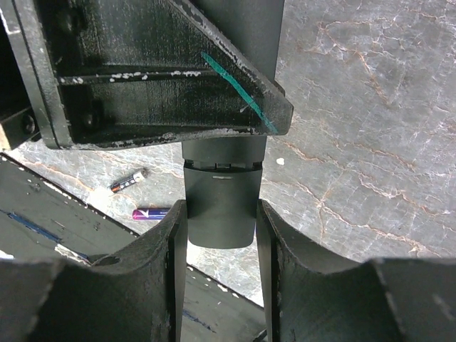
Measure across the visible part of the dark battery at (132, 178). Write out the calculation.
Actual size ~ 3.9 cm
Endpoints: (110, 189), (146, 173)
Apparent size = sqrt((146 - 110)**2 + (189 - 173)**2) = 39 px
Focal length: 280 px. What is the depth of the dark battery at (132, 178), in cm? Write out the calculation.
Distance = focal length * actual size / apparent size = 280 * 3.9 / 39 = 28.0 cm
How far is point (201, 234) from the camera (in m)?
0.152
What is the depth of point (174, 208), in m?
0.131
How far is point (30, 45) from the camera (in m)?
0.075
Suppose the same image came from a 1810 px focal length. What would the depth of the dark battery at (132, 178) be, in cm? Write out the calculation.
Distance = focal length * actual size / apparent size = 1810 * 3.9 / 39 = 181.0 cm
